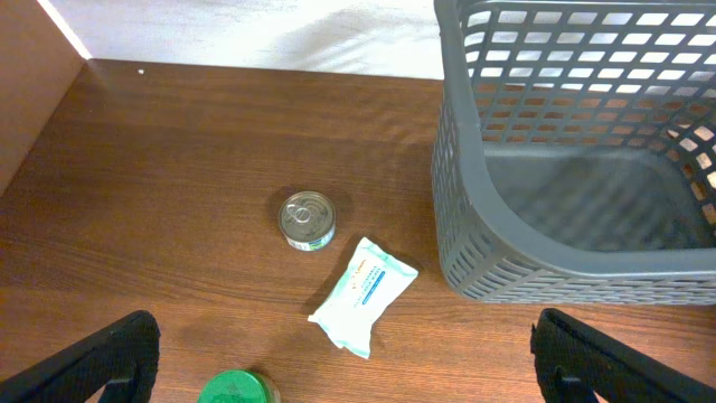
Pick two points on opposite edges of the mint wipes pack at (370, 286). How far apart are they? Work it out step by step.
Actual span ≈ 12.7 cm
Opposite edges: (334, 343), (390, 255)
Span in the image = √((390 − 334)² + (343 − 255)²) = 104 px
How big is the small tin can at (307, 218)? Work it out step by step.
Actual span ≈ 7.9 cm
Opposite edges: (307, 191), (307, 250)
Span in the image = 250 − 191 = 59 px
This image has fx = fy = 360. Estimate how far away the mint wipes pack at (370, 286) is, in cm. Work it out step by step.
Depth = focal length × actual span ÷ span in the image = 360 × 12.7 ÷ 104 = 44.0 cm
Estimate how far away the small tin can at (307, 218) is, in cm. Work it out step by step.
Depth = focal length × actual span ÷ span in the image = 360 × 7.9 ÷ 59 = 48.2 cm
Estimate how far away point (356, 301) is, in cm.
43.6
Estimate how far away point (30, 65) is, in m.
0.56
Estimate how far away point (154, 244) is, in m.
0.50
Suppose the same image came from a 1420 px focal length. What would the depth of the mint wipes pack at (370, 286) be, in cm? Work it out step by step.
Depth = focal length × actual span ÷ span in the image = 1420 × 12.7 ÷ 104 = 173.4 cm
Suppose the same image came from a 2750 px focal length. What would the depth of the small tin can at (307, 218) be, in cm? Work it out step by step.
Depth = focal length × actual span ÷ span in the image = 2750 × 7.9 ÷ 59 = 368.2 cm
